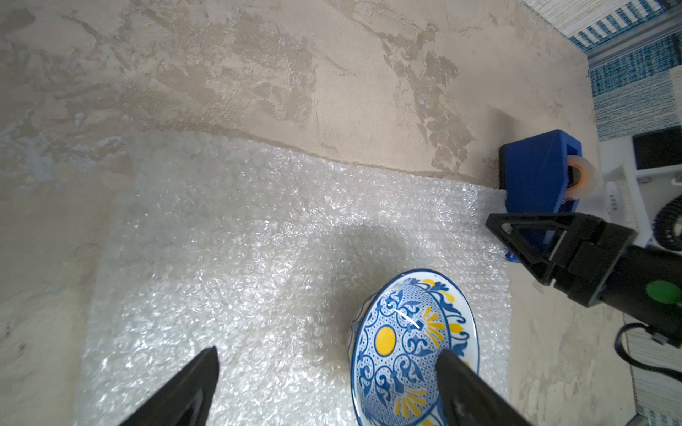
I need the actual distance from point (x=65, y=199) to the blue tape dispenser at pixel (x=535, y=174), not the on-screen one. Give it in inches.
The distance is about 16.7 inches.
How far does the blue tape dispenser at pixel (x=535, y=174) lie from the point of view of this shot? Give it in inches.
It's 11.2 inches away.
Point (x=524, y=136) or point (x=568, y=82), farther from camera?
Point (x=568, y=82) lies farther out.
What's the depth to point (x=65, y=199)? Give it in inches.
Roughly 5.3 inches.
Compute the norm of the vector from point (x=71, y=367) to point (x=568, y=82). Give it in inches.
Roughly 28.8 inches.
Guess how far point (x=276, y=386) is from the lens. Give it in inches.
Depth: 6.8 inches.
Give me the range from the camera to point (x=449, y=398). Give it in inches.
Maybe 3.3 inches.
